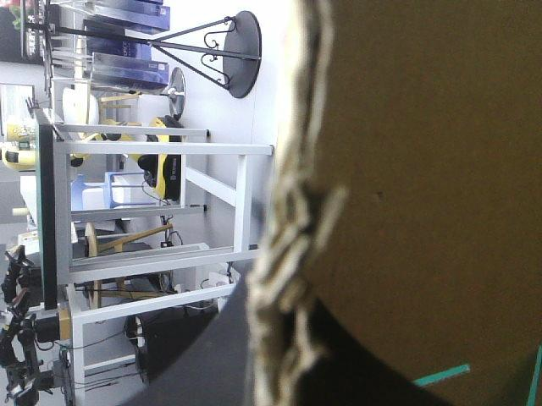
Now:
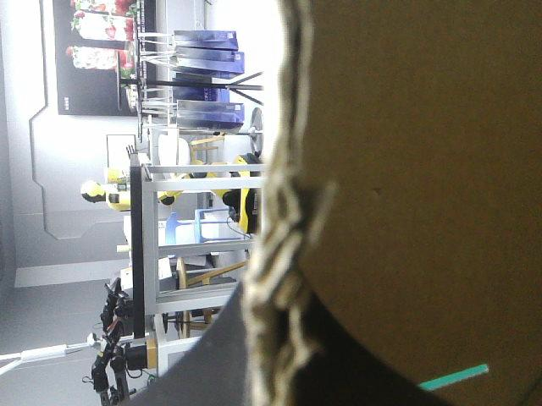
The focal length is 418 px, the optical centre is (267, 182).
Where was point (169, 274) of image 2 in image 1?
[75, 239]
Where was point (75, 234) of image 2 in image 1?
out of view
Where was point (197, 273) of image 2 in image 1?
[108, 239]
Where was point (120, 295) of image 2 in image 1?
[24, 264]
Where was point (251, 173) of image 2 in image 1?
[171, 138]
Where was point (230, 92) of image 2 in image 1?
[152, 49]
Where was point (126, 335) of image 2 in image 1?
[33, 306]
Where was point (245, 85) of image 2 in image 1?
[170, 43]
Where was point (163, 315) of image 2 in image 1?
[75, 284]
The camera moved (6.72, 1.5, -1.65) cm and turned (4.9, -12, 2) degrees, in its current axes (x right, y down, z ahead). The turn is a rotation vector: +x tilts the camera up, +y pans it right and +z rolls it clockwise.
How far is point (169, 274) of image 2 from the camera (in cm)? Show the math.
In image 1: (75, 239)
Lens distortion: small
With the camera's turn undone = (75, 239) rotated by (-4.9, 12, -2) degrees = (174, 276)
Parallax in x = 174 − 169 = 5 px, too small to triangulate
Depth ≈ 357.4 cm
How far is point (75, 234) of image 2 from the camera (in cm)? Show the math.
In image 1: out of view, so can't triangulate
Depth ≈ 554.1 cm
